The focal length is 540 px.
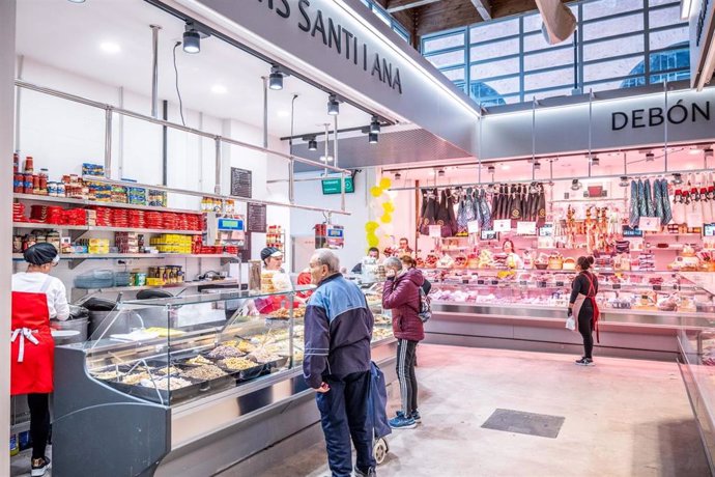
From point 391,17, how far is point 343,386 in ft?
31.2

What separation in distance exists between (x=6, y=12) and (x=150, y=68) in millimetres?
3874

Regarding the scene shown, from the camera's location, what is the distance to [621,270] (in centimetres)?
936

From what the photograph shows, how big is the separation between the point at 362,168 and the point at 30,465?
27.4 feet

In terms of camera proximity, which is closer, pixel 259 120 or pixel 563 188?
pixel 259 120

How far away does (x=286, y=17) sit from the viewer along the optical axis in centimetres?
484

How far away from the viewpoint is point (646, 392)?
6402mm

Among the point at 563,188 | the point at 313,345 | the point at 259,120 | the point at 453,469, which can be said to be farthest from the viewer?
the point at 563,188

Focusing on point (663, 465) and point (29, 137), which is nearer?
point (663, 465)

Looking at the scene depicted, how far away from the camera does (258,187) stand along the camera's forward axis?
876 centimetres

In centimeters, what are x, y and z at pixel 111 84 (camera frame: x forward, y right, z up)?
(666, -304, 190)

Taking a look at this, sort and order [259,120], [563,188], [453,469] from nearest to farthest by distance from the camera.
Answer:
1. [453,469]
2. [259,120]
3. [563,188]

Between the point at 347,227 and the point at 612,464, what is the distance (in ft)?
25.9

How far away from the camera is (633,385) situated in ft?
22.1

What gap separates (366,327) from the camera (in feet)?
12.1

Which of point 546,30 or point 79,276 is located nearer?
point 546,30

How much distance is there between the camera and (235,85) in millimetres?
6418

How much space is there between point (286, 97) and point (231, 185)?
1.98m

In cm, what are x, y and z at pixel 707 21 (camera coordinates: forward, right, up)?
(344, 223, 138)

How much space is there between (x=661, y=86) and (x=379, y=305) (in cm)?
604

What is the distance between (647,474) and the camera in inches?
162

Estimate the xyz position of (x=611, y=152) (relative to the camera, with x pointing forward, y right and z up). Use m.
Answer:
(9.84, 4.63, 1.56)

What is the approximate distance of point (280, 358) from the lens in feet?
14.2
